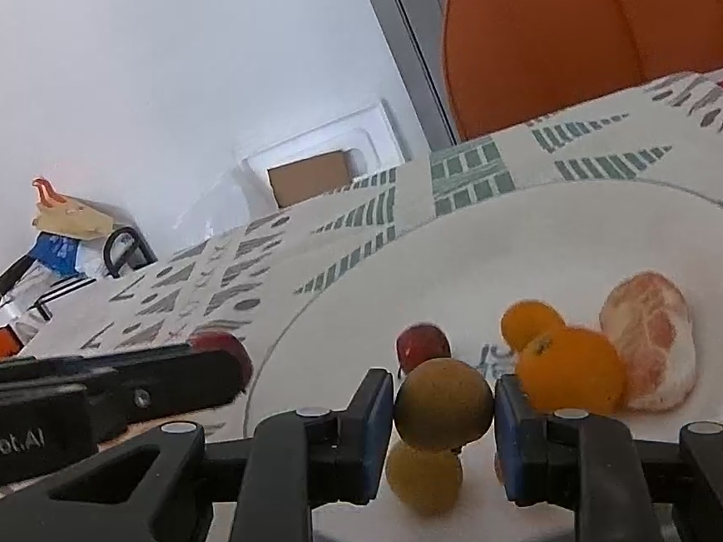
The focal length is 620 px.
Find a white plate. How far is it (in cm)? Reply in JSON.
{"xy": [562, 245], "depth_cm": 28.7}
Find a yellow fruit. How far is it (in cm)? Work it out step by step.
Position in the image: (524, 320)
Opposite edges: (502, 336), (551, 307)
Span in pixels = √((551 − 502)² + (336 − 307)²) = 57 px
Actual span ≈ 2.3 cm
Depth = focal length × actual span / span in pixels = 620 × 2.3 / 57 = 25.0 cm
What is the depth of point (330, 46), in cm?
164.2
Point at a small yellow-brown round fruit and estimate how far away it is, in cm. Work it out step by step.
Position in the image: (446, 406)
Opposite edges: (443, 359), (443, 450)
Span in pixels = 450 − 359 = 91 px
Actual span ≈ 1.9 cm
Depth = focal length × actual span / span in pixels = 620 × 1.9 / 91 = 12.9 cm
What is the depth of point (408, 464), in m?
0.193
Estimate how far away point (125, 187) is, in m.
1.805
